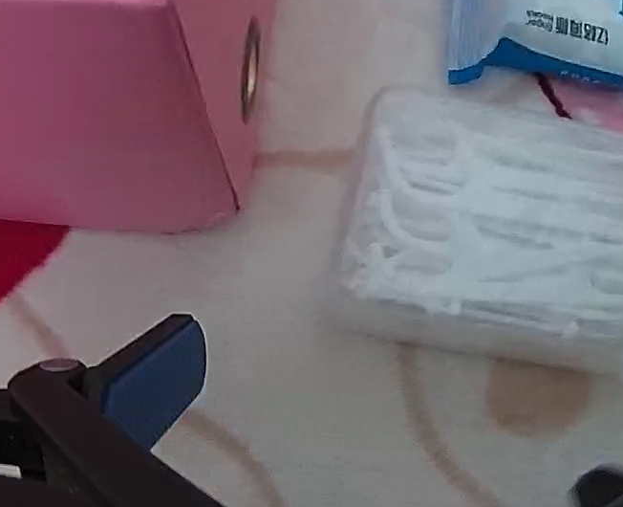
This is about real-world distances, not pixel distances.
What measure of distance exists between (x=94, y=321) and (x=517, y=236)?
4.37 inches

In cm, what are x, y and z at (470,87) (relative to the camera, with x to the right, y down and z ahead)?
(4.7, -5.0, 20.7)

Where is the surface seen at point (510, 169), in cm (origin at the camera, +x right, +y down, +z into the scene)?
(4.9, -2.0, 17.1)

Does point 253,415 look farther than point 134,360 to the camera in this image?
Yes

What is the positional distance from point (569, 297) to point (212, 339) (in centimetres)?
9.0

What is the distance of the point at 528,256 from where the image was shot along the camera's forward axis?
0.541 feet

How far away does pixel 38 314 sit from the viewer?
185mm

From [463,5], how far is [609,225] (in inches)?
3.30

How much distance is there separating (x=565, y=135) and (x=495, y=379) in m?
0.066

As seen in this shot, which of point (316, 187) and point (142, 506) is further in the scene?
point (316, 187)

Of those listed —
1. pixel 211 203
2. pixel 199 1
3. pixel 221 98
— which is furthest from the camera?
pixel 211 203

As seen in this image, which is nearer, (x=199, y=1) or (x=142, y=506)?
(x=142, y=506)

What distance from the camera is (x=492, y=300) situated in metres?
0.163

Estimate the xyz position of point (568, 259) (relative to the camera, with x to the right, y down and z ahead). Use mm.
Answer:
(61, 2, 164)

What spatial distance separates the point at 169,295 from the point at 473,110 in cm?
9.3

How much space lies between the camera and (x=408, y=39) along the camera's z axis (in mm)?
211

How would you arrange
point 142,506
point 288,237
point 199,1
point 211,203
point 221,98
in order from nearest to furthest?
point 142,506 < point 199,1 < point 221,98 < point 211,203 < point 288,237

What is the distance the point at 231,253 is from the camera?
191 mm

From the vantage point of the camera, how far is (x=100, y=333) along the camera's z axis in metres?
0.184

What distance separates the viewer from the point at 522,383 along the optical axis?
179 millimetres

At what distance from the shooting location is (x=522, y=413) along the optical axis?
0.579 ft

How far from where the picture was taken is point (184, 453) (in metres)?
0.173
